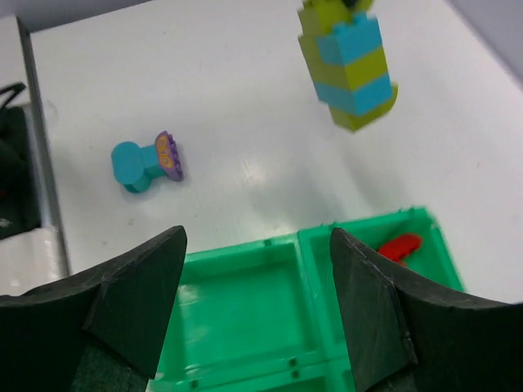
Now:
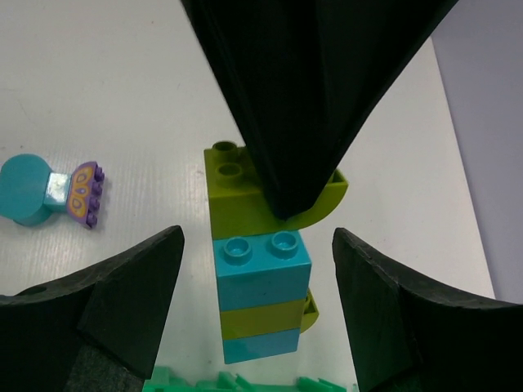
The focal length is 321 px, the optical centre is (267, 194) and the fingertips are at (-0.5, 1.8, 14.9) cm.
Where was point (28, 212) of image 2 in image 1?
[136, 177]
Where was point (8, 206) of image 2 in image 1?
[124, 177]
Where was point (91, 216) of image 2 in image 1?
[178, 166]
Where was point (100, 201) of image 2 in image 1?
[179, 158]
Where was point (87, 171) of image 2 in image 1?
[163, 138]
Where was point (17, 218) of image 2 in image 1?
[131, 183]
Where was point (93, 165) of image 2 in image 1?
[165, 133]
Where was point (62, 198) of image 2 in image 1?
[154, 160]
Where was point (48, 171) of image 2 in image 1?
[138, 148]
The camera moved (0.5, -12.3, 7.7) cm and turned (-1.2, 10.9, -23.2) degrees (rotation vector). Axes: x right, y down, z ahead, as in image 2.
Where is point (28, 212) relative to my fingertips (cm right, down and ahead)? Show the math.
Match in image 1: (136, 177)
Lens distortion: small
Corrected for the turn = (136, 177) rotated by (1.2, -10.9, 23.2) degrees = (80, 100)
Disparity in y = 100 - 212 = -112 px
Pixels from centre = 100 - 194 = -94 px
Depth = (focal length * move down - pixels from centre * move ahead) / disparity = (321 * (-12.3) - (-94) * 7.7) / (-112) = (-3948.3 - (-723.8)) / (-112) = -3224.5 / (-112) = 28.8 cm
Right of the camera ~ -21.8 cm
Down from the camera ~ 1.6 cm
From the fingertips = (right, down, depth) - fingertips = (-21.8, 1.6, 28.8) - (-0.5, 1.8, 14.9) = (-21.3, -0.2, 13.9) cm
Would the fingertips close on that exact spot? no
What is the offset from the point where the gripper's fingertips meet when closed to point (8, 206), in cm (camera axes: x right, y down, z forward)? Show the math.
Match in image 1: (124, 177)
Lens distortion: small
Corrected for the turn = (124, 177) rotated by (1.2, -10.9, 23.2) degrees = (67, 94)
Disparity in y = 94 - 206 = -112 px
Pixels from centre = 94 - 194 = -100 px
Depth = (focal length * move down - pixels from centre * move ahead) / disparity = (321 * (-12.3) - (-100) * 7.7) / (-112) = (-3948.3 - (-770)) / (-112) = -3178.3 / (-112) = 28.4 cm
Right of the camera ~ -23.3 cm
Down from the camera ~ 1.0 cm
From the fingertips = (right, down, depth) - fingertips = (-23.3, 1.0, 28.4) - (-0.5, 1.8, 14.9) = (-22.8, -0.8, 13.5) cm
Would the fingertips close on that exact spot? no
